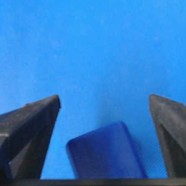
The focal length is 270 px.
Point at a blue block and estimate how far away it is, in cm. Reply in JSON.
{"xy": [106, 153], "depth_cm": 14.9}
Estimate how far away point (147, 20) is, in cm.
22.2
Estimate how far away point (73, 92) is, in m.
0.207
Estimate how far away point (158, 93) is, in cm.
20.3
